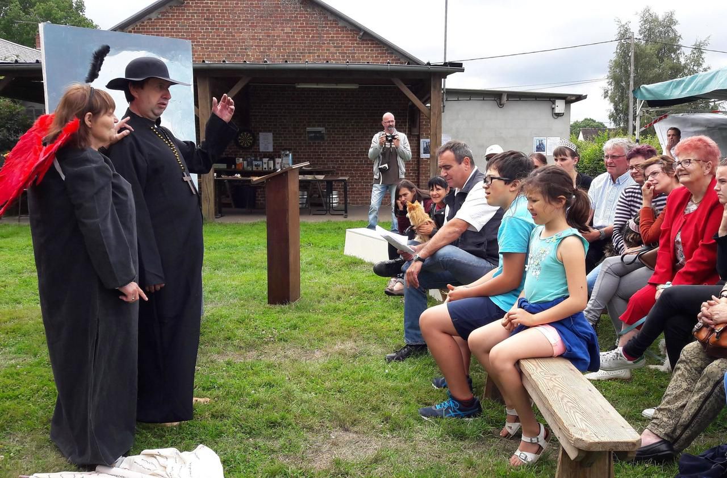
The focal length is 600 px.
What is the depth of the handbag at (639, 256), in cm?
406.6
